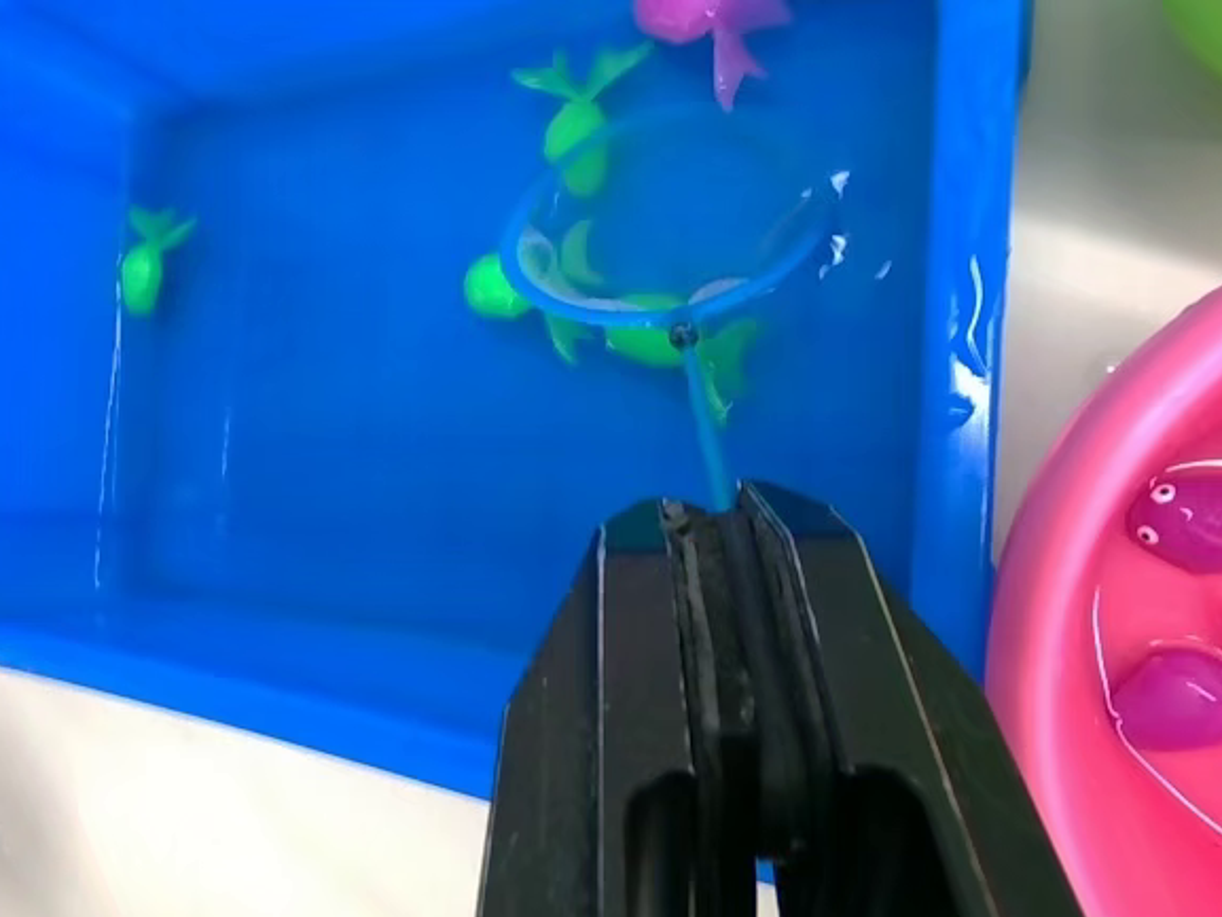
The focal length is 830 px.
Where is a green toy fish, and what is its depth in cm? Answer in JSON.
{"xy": [162, 234], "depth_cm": 25.3}
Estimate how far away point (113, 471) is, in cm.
25.5
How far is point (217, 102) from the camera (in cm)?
24.5
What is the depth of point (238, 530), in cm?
23.9
